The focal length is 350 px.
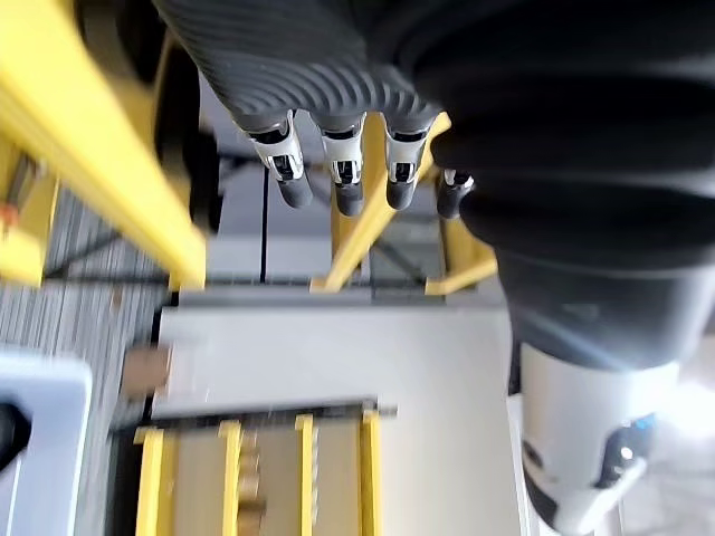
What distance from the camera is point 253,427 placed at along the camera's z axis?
5.038 ft

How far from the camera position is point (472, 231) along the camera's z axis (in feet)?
0.268

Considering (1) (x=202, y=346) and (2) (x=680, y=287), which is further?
(1) (x=202, y=346)

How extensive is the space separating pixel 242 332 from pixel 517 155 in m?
1.754

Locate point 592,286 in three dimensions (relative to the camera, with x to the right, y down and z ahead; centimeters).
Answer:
(4.3, 0.0, 6.6)

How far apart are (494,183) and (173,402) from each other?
1.741 metres

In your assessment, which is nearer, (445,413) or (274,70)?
(274,70)

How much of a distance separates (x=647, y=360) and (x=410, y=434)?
189.2 centimetres

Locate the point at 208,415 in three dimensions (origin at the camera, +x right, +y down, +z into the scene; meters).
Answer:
(-0.668, 0.545, 1.495)

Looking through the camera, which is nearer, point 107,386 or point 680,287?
point 680,287

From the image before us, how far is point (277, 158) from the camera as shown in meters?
0.153

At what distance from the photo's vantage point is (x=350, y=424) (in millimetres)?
1763

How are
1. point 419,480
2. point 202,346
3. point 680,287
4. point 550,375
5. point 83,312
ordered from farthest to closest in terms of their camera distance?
point 419,480, point 202,346, point 83,312, point 550,375, point 680,287

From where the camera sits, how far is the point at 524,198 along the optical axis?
67mm

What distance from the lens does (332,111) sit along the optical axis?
104mm

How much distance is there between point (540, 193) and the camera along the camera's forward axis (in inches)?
2.54

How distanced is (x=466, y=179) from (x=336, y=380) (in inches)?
66.93

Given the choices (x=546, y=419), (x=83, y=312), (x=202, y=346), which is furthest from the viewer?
(x=202, y=346)

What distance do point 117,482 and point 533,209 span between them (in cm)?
172.8

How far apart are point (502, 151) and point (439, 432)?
1.980 m

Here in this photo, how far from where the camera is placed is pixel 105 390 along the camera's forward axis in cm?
121.8

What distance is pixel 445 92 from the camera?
67 millimetres

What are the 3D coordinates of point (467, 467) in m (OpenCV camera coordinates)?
(0.535, 0.939, 1.838)
